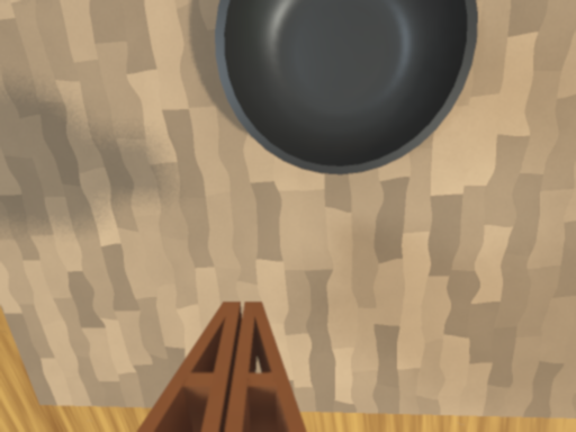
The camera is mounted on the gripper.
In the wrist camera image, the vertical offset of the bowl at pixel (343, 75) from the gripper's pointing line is 4.4 centimetres up.
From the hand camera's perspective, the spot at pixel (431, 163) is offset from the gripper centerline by 1.1 centimetres up.
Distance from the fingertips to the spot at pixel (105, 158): 10.7 centimetres.
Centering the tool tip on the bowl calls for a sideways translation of 3.1 centimetres to the right.
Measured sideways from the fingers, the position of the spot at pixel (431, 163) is 6.8 centimetres to the right.
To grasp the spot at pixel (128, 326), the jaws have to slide left.
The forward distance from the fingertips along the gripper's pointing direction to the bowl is 7.6 centimetres.
